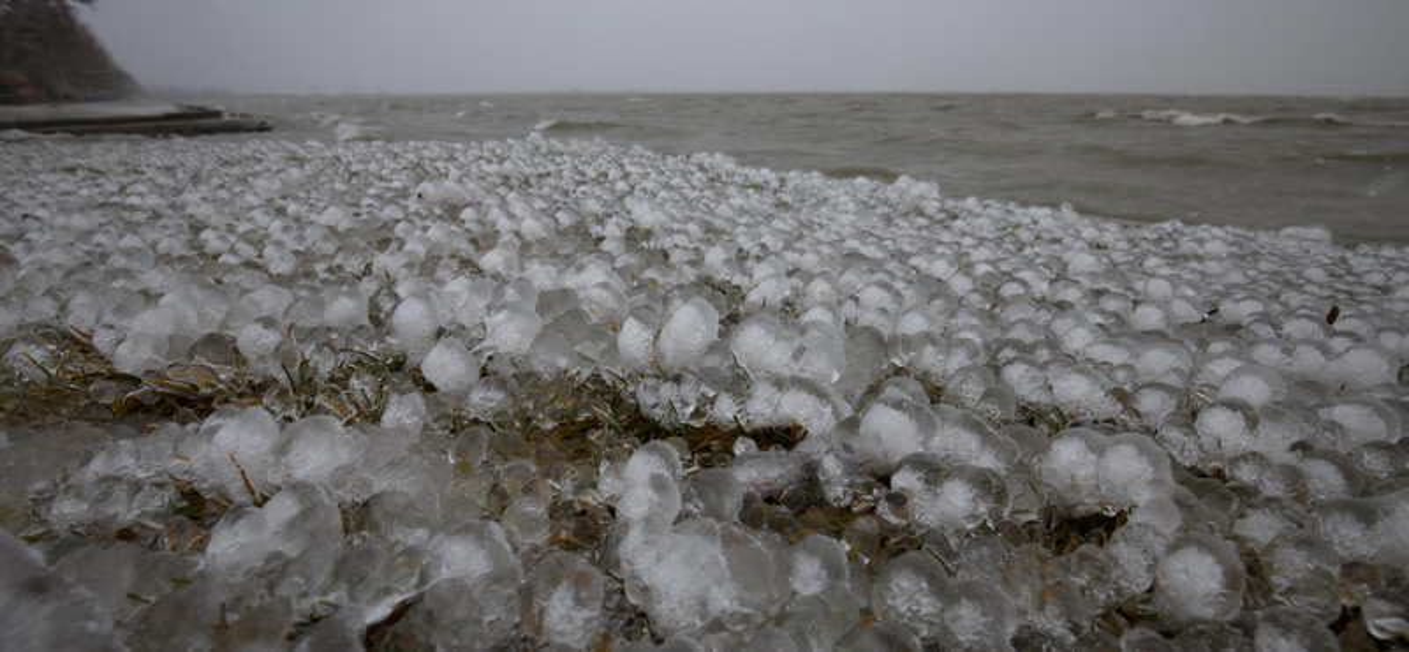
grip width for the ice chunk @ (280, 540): 8.0 centimeters
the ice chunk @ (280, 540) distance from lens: 42.6 centimeters
